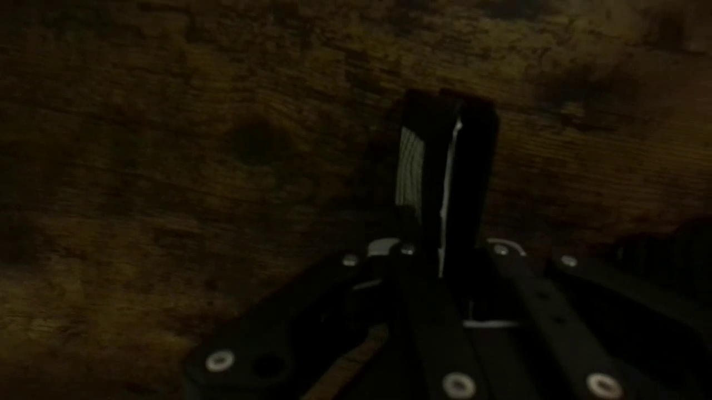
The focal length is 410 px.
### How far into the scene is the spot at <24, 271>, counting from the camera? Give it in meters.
0.235m

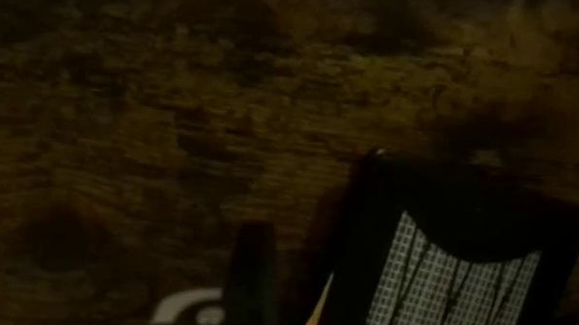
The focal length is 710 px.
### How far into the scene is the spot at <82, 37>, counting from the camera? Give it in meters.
0.254m

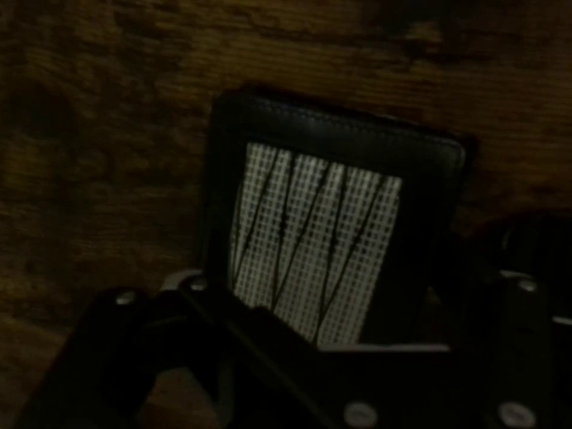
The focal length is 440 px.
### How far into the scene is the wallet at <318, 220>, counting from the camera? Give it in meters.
0.163m

